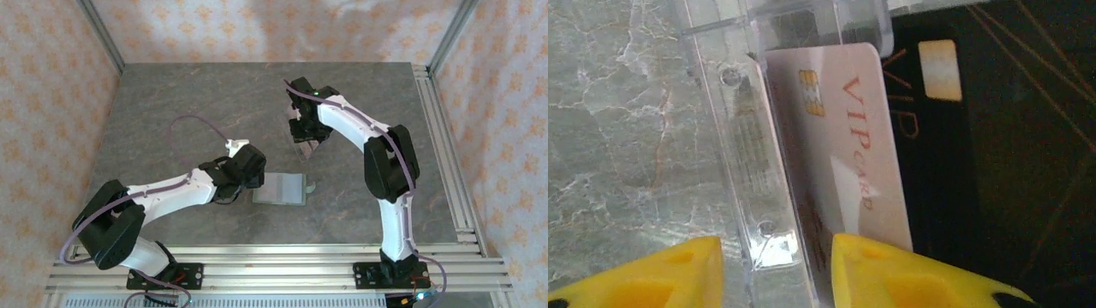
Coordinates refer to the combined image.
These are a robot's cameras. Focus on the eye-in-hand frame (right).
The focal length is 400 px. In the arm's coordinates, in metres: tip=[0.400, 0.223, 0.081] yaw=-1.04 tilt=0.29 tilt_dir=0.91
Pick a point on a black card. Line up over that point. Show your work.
Black card: at (974, 167)
Going straight down, the gripper lands at: (792, 165)
Offset right in the picture ≈ 0.038 m
Offset up in the picture ≈ 0.027 m
Picture right, in the arm's axes = (cos(yaw), sin(yaw)) = (cos(-1.04), sin(-1.04)) = (0.506, -0.862)
Picture up, in the arm's axes = (-sin(yaw), cos(yaw)) = (0.862, 0.506)
Move = offset right · picture right + offset up · picture up = 0.038 · (0.506, -0.862) + 0.027 · (0.862, 0.506) = (0.043, -0.019) m
Target = tip + move = (0.400, 0.223) + (0.043, -0.019) = (0.443, 0.204) m
Distance to move = √(0.043² + (-0.019)²) = 0.047 m
Lined up before the move (within 0.02 m)? 0.047 ≥ 0.02, so no
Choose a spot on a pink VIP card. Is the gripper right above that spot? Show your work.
Pink VIP card: at (851, 147)
Going straight down, the gripper lands at: (792, 165)
Offset right in the picture ≈ 0.016 m
Offset up in the picture ≈ 0.027 m
Picture right, in the arm's axes = (cos(yaw), sin(yaw)) = (cos(-1.04), sin(-1.04)) = (0.506, -0.862)
Picture up, in the arm's axes = (-sin(yaw), cos(yaw)) = (0.862, 0.506)
Move = offset right · picture right + offset up · picture up = 0.016 · (0.506, -0.862) + 0.027 · (0.862, 0.506) = (0.031, 0.000) m
Target = tip + move = (0.400, 0.223) + (0.031, 0.000) = (0.431, 0.223) m
Distance to move = √(0.031² + 0.000²) = 0.031 m
Lined up (within 0.02 m)? 0.031 ≥ 0.02, so no
